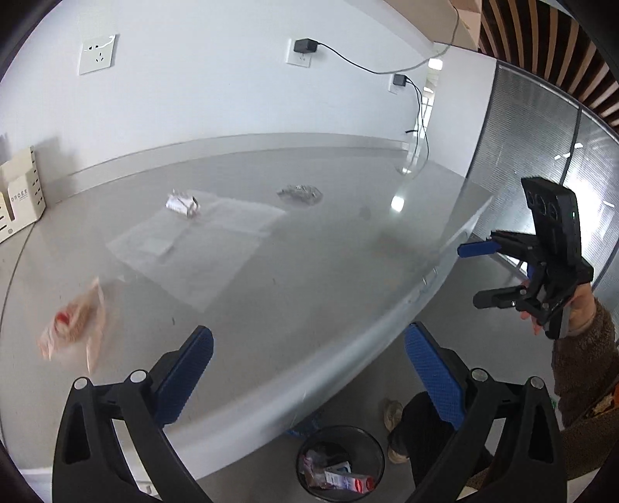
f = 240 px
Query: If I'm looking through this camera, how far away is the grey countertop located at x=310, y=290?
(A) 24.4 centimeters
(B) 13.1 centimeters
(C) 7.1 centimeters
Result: (A) 24.4 centimeters
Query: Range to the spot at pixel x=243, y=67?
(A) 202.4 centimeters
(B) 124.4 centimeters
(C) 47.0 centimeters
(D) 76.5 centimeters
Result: (C) 47.0 centimeters
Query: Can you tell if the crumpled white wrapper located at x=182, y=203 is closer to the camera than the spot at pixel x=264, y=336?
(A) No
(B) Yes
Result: (A) No
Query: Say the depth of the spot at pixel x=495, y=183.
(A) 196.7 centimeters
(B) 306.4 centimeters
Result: (A) 196.7 centimeters
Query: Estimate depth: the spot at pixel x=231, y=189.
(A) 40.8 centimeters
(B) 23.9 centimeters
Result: (A) 40.8 centimeters
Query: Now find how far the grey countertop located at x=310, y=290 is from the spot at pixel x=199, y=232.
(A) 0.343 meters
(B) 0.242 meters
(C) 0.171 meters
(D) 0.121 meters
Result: (C) 0.171 meters
